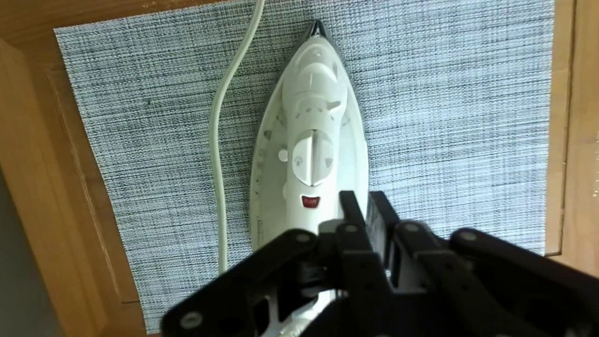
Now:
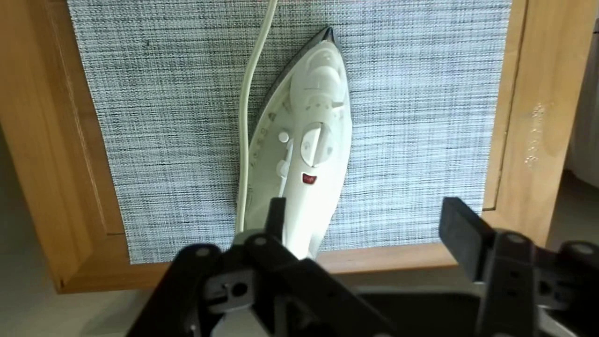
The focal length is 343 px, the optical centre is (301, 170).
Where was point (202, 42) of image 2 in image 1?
[204, 95]
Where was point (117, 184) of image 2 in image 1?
[128, 250]
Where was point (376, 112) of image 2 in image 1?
[403, 151]
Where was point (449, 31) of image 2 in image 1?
[480, 53]
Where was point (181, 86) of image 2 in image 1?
[186, 143]
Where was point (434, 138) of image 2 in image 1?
[475, 175]
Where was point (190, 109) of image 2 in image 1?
[197, 165]
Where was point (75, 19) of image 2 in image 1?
[75, 86]
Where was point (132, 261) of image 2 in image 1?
[148, 330]
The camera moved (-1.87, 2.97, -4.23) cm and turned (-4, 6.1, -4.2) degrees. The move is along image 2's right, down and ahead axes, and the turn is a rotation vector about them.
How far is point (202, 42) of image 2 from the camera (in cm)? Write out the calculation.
Match in image 1: (204, 95)
Lens distortion: small
With the camera's turn undone = (204, 95) rotated by (4, -6.1, 4.2) degrees = (168, 57)
Disparity in x = 168 - 202 = -34 px
Pixels from centre = 168 - 301 = -133 px
Depth = (focal length * move right - pixels from centre * move ahead) / disparity = (343 * (-1.87) - (-133) * (-4.23)) / (-34) = (-641.41 - 562.59) / (-34) = -1204 / (-34) = 35.4 cm
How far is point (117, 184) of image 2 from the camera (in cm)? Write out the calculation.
Match in image 1: (128, 250)
Lens distortion: small
With the camera's turn undone = (128, 250) rotated by (4, -6.1, 4.2) degrees = (77, 215)
Disparity in x = 77 - 117 = -40 px
Pixels from centre = 77 - 301 = -224 px
Depth = (focal length * move right - pixels from centre * move ahead) / disparity = (343 * (-1.87) - (-224) * (-4.23)) / (-40) = (-641.41 - 947.52) / (-40) = -1588.93 / (-40) = 39.7 cm
